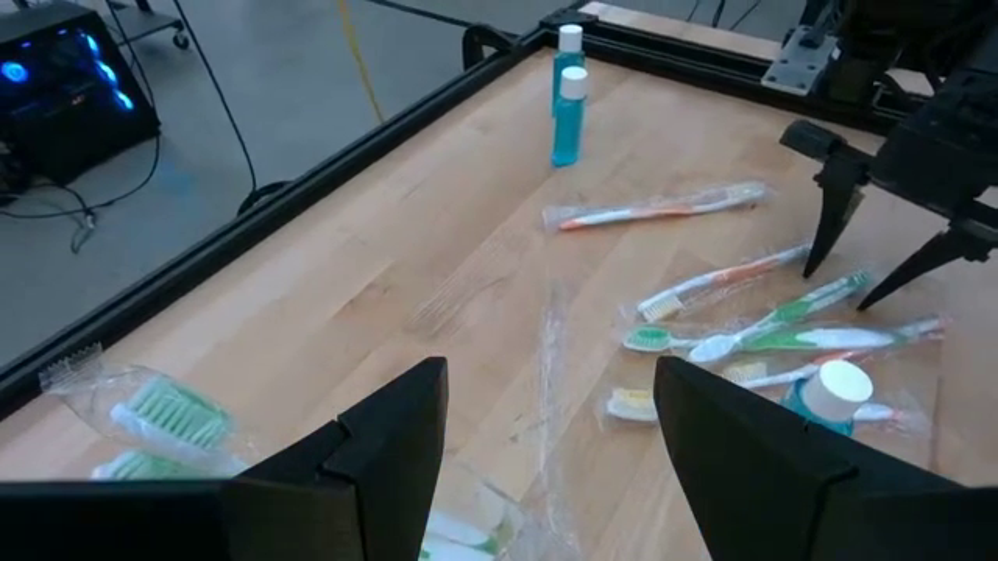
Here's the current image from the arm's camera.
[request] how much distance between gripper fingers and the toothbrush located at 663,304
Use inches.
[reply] Close to 11.5 inches.
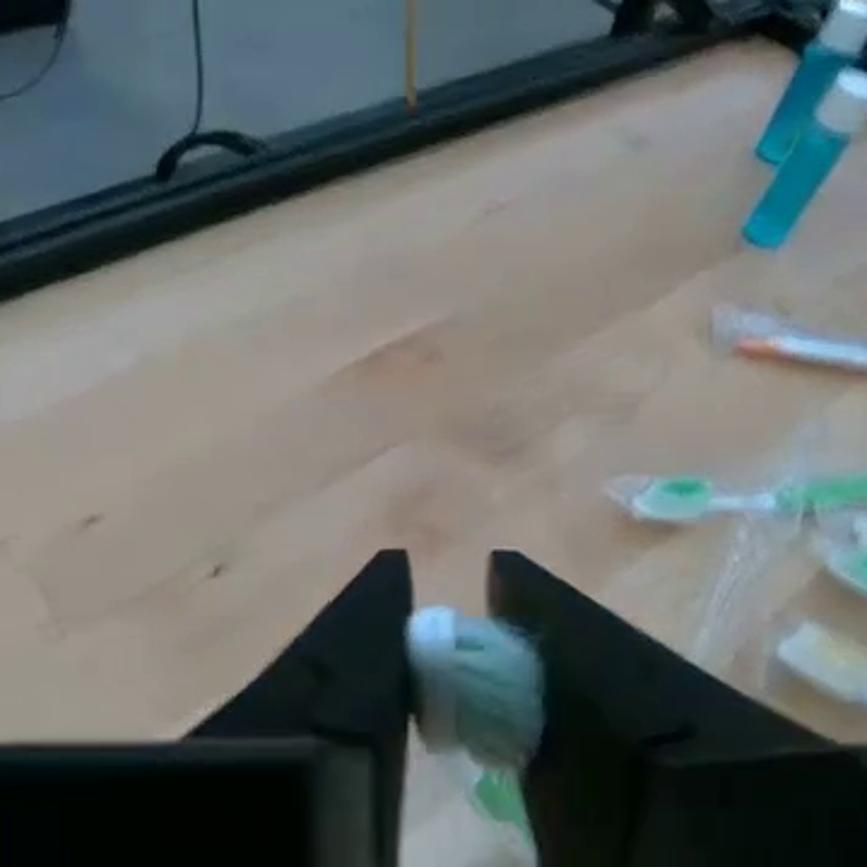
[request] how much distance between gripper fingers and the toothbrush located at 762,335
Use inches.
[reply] Close to 13.4 inches.
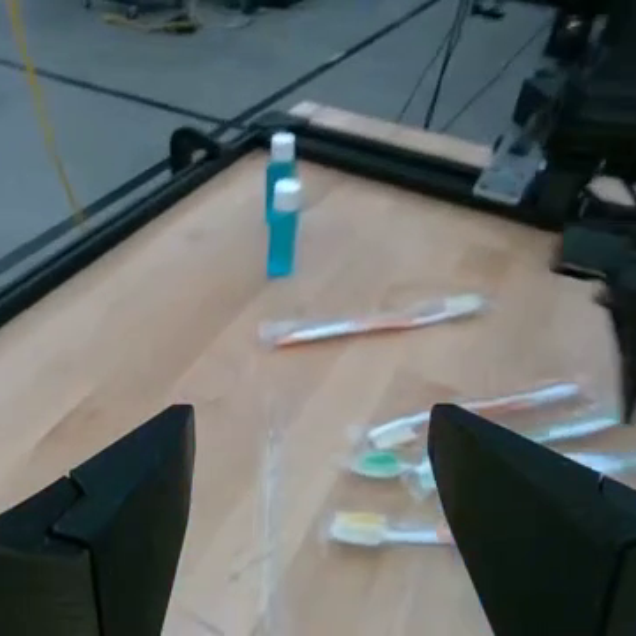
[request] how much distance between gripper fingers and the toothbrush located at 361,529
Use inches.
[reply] Close to 10.7 inches.
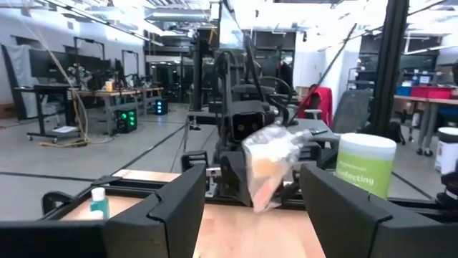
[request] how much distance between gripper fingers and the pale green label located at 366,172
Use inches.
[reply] Close to 17.6 inches.
